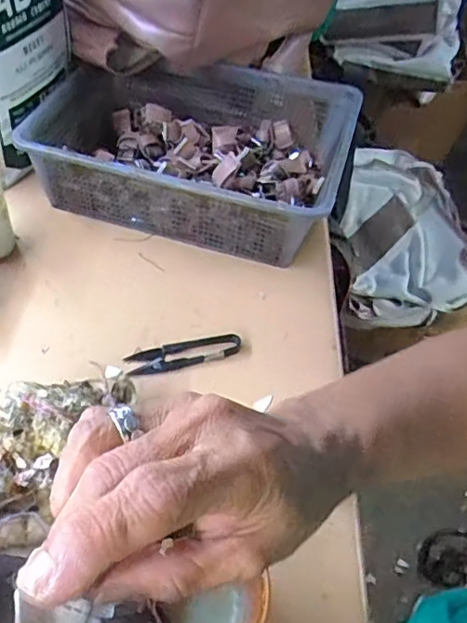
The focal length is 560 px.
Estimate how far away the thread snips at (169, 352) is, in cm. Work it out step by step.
Edge pixels: (123, 361), (241, 338)
Real size: about 10.1 cm
Apparent size = sqrt((241 - 123)^2 + (361 - 338)^2) = 120 px
Depth = focal length * real size / apparent size = 560 * 10.1 / 120 = 47.1 cm
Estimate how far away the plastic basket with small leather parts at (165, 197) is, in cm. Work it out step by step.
Edge pixels: (21, 122), (335, 199)
Real size: about 34.5 cm
Apparent size = sqrt((335 - 21)^2 + (199 - 122)^2) = 323 px
Depth = focal length * real size / apparent size = 560 * 34.5 / 323 = 59.8 cm
